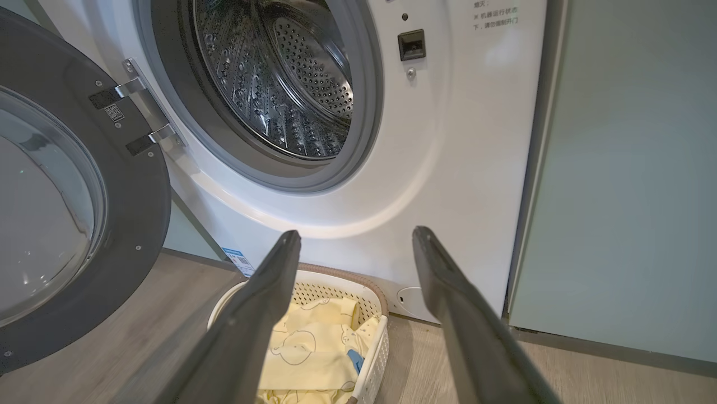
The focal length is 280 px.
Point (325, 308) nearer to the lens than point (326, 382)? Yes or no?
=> No.
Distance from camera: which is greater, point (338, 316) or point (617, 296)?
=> Point (338, 316).
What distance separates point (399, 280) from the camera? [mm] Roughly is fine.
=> About 434 mm.
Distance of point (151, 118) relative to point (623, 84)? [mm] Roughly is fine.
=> About 536 mm.
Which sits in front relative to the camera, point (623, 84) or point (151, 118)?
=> Point (623, 84).
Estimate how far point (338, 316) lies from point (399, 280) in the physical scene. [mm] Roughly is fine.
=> About 133 mm.
